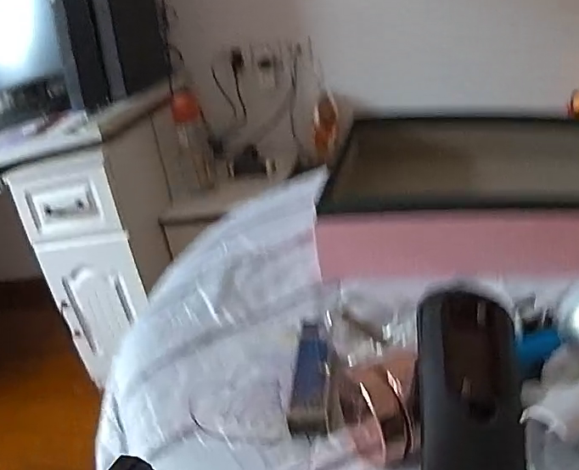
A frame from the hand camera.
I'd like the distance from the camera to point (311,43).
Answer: about 141.7 centimetres
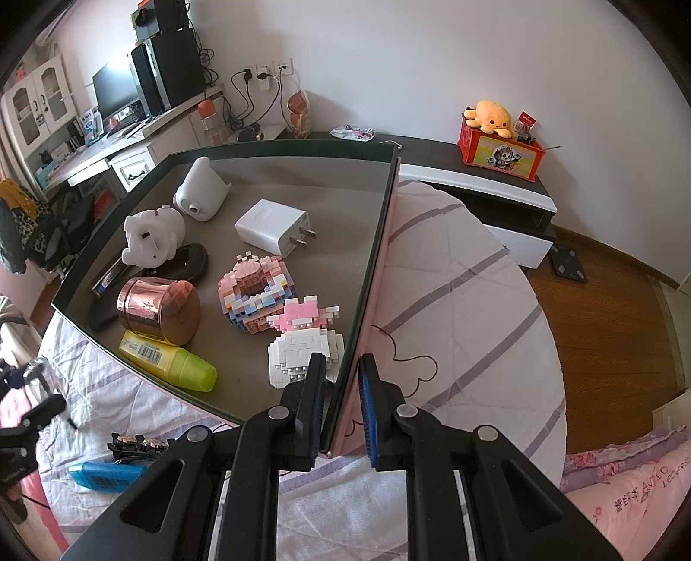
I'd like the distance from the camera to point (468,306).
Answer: about 17.4 centimetres
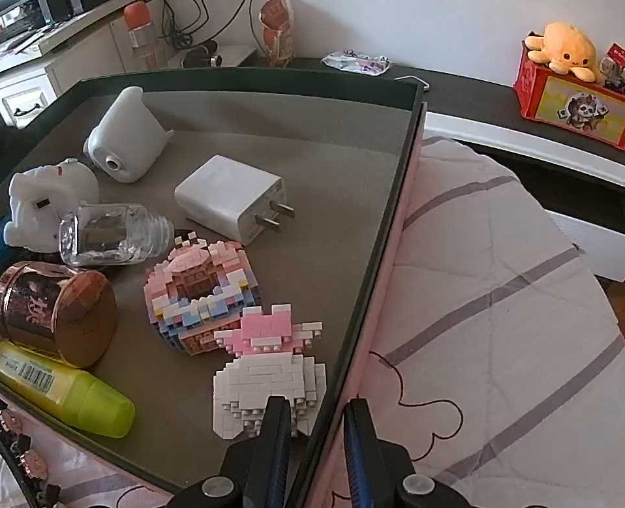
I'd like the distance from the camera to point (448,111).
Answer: about 90.8 centimetres
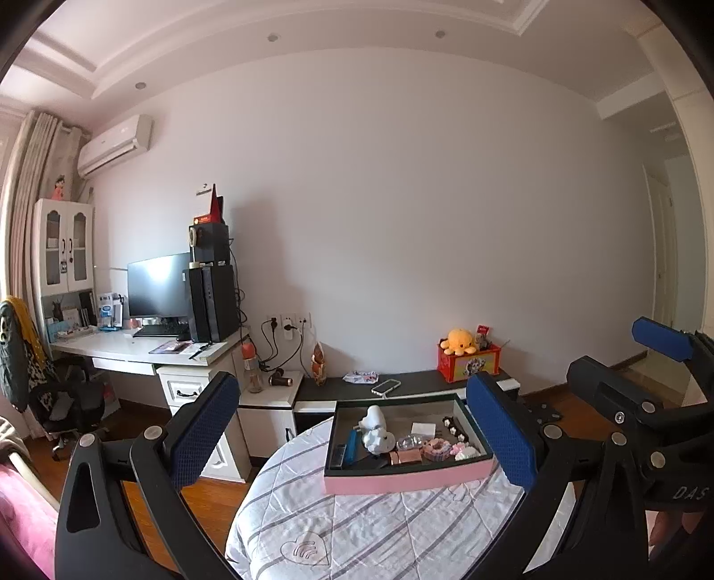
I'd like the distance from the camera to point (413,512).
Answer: about 31.2 centimetres
